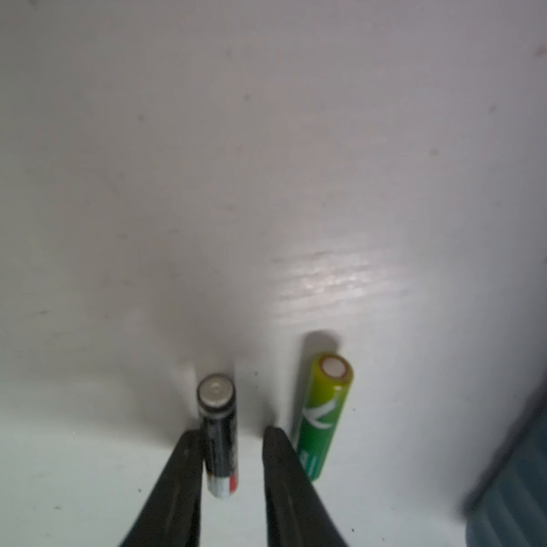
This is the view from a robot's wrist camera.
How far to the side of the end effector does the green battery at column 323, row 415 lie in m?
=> 0.022 to the right
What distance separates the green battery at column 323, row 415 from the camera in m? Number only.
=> 0.077
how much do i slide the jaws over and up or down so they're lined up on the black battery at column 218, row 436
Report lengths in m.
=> 0.005 to the left and 0.016 up
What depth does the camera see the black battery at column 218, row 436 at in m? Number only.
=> 0.079
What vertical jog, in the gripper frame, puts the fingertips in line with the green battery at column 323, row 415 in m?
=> 0.022 up
